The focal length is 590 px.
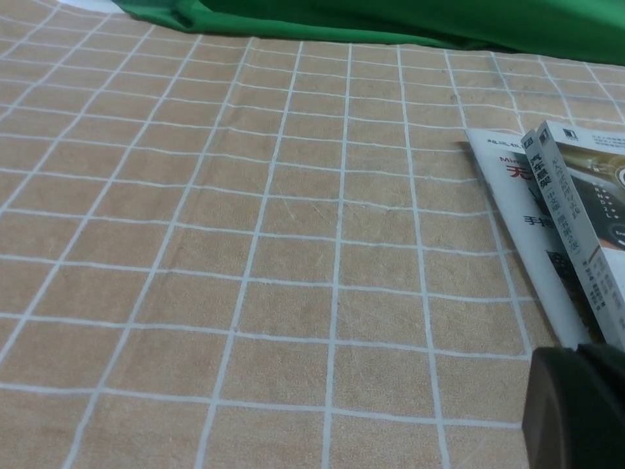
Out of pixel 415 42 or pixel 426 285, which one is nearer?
pixel 426 285

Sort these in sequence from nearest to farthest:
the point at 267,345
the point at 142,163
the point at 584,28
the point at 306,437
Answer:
the point at 306,437 < the point at 267,345 < the point at 142,163 < the point at 584,28

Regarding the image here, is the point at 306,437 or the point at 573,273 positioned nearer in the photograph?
the point at 306,437

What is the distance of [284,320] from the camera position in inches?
12.88

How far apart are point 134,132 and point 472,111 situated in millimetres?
294

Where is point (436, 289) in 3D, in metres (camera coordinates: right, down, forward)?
(0.074, 0.033, 0.347)

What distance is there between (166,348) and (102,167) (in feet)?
0.623

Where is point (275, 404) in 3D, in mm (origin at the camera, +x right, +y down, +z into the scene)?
(-18, 82, 283)

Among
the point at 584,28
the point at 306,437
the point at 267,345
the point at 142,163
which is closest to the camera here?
the point at 306,437

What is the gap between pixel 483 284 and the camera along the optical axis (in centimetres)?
35.0

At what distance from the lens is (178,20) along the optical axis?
0.660 meters

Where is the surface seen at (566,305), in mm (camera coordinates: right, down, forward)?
(148, 42, 334)

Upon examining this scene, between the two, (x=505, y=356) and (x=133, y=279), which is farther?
(x=133, y=279)

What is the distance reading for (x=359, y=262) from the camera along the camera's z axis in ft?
1.200

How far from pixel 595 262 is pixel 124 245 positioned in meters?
0.281

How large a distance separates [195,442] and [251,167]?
23.6 centimetres

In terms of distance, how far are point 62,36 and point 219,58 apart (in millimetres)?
172

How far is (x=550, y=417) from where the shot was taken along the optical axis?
0.098 metres

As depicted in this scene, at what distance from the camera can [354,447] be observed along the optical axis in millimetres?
265

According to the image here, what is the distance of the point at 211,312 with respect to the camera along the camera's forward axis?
33.1 centimetres

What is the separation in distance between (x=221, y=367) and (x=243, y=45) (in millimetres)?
437

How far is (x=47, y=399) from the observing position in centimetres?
28.5

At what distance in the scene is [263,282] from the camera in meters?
0.351
